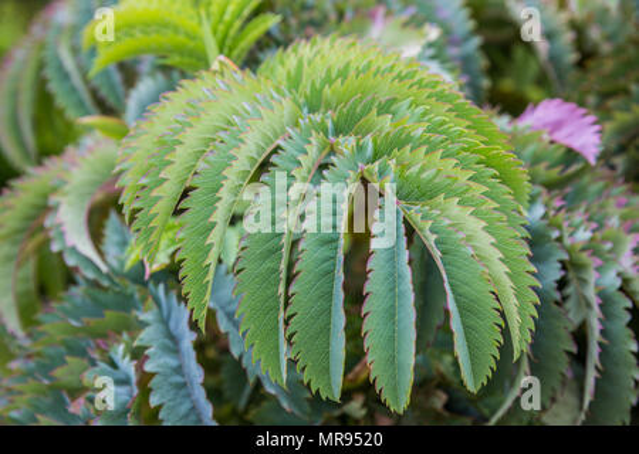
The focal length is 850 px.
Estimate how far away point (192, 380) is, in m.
0.578
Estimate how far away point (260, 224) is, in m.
0.506
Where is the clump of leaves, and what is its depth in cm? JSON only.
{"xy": [334, 149], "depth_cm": 54.3}
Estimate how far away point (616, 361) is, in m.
0.592
